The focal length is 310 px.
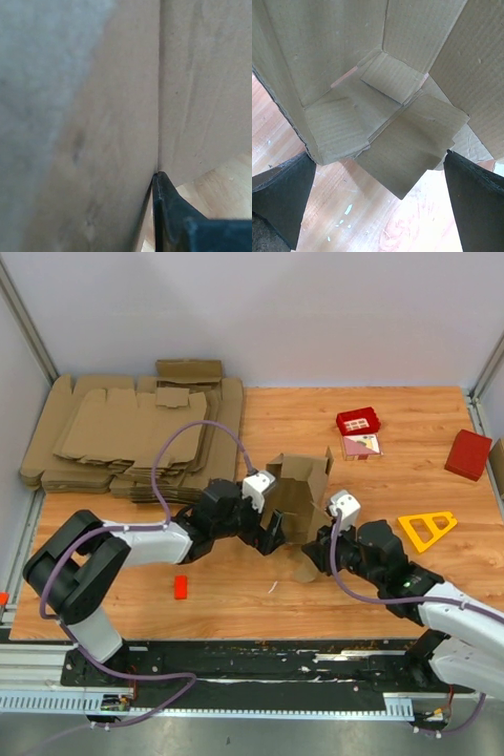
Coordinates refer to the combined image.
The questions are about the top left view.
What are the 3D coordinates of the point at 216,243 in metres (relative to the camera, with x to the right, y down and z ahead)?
(0.010, 0.012, 0.031)

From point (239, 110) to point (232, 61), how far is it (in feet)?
0.156

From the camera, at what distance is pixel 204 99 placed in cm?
11.5

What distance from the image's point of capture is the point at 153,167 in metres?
0.125

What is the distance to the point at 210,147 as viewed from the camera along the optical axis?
16.4 cm

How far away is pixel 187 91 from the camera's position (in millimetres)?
104

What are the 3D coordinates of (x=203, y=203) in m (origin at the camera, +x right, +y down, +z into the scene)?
(0.058, 0.058, 0.226)

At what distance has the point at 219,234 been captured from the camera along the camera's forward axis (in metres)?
0.032

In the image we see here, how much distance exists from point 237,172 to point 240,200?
21 mm

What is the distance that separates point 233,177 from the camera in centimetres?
22.5

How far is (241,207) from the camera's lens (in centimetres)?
21.7

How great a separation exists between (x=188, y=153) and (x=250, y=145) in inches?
3.49

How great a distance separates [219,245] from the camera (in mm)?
31
